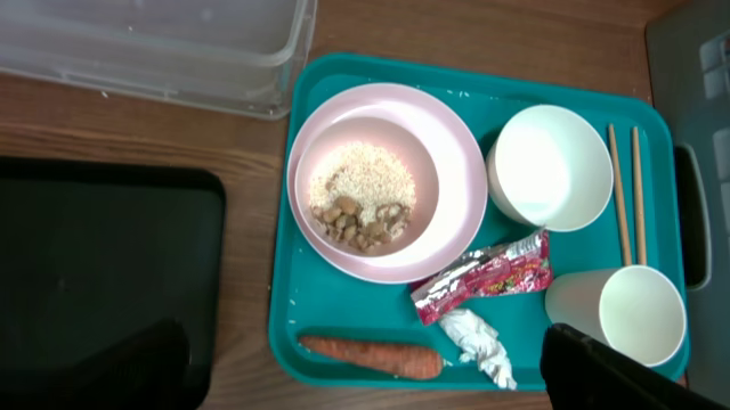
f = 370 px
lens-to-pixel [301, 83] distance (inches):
14
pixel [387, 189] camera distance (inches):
14
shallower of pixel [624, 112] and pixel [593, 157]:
pixel [593, 157]
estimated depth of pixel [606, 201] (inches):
13
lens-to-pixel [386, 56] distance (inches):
15
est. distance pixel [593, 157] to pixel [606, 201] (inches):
2
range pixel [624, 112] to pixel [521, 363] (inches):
12
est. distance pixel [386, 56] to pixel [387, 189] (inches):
6
